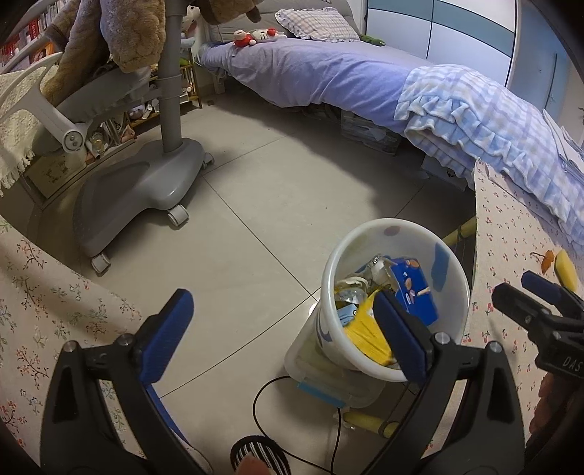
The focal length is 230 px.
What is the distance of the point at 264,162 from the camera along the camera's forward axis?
82.6 cm

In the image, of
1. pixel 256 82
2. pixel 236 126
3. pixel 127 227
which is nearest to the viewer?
pixel 127 227

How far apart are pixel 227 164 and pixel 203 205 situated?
219 millimetres

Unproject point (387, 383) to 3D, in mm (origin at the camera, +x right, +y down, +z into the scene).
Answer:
(236, 344, 378)

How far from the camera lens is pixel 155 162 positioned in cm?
68.4

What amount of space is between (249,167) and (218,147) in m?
0.232

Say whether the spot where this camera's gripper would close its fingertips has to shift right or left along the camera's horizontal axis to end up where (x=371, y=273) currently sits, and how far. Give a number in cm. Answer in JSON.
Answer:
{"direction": "right", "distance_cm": 12.1}

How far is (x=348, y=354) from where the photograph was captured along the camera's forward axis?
0.166m

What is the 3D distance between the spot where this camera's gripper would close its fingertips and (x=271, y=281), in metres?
0.419

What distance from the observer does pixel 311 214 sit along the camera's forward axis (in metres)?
0.665

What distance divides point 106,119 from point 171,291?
0.512m

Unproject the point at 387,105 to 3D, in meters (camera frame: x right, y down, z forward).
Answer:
(0.304, -0.362, 0.528)

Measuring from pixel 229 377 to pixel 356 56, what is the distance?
3.254 feet

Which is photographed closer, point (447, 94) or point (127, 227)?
point (447, 94)

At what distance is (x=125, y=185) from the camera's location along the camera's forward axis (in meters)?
0.628

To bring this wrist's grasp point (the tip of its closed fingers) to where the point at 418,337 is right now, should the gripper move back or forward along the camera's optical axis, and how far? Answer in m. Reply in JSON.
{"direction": "back", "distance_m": 0.063}

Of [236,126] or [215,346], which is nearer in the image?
[215,346]

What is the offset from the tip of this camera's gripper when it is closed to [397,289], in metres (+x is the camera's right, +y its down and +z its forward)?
(0.134, 0.035, 0.102)

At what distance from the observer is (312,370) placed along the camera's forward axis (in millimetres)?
308

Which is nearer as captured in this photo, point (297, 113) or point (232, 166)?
point (232, 166)

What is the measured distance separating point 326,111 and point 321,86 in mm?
335

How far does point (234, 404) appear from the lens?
0.359 m

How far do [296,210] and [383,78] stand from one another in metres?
0.498

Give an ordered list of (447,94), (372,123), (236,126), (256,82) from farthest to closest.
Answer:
(236,126), (256,82), (372,123), (447,94)

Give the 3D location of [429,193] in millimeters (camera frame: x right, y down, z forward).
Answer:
(562, -142, 723)

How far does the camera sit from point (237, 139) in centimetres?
94.7

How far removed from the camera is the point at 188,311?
99 mm
